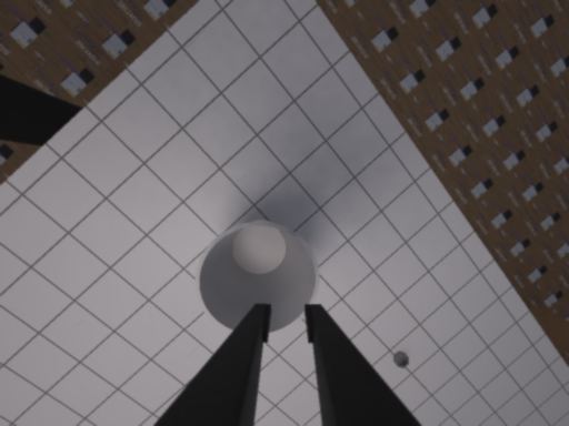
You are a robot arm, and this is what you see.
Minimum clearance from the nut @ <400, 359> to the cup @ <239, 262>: 0.193 m
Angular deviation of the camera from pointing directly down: 11 deg
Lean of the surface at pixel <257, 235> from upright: 90 deg
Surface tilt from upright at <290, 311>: 10 deg
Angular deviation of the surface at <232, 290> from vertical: 10 deg
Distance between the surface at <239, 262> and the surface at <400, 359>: 0.241 m
